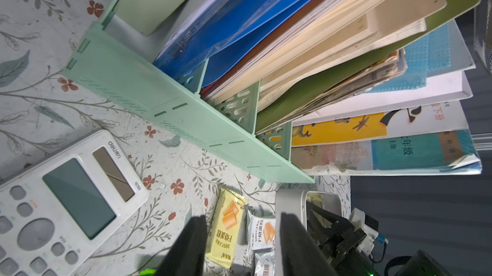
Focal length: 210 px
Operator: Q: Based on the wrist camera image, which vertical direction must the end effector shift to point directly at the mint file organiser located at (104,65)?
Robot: Nudge it up.
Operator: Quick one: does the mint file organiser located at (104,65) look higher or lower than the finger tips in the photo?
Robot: The mint file organiser located at (104,65) is higher in the photo.
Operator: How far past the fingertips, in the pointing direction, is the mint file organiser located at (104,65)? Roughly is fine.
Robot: 9 centimetres more.
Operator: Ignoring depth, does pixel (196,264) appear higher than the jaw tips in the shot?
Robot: No.
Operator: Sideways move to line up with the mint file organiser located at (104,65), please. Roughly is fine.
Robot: Roughly 10 centimetres to the left for the mint file organiser located at (104,65).
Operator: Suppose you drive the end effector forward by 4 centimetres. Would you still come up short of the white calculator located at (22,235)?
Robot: no
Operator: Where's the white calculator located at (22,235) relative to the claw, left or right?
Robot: Left for the white calculator located at (22,235).
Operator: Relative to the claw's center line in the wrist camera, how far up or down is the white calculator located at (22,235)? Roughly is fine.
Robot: Move 5 centimetres down.
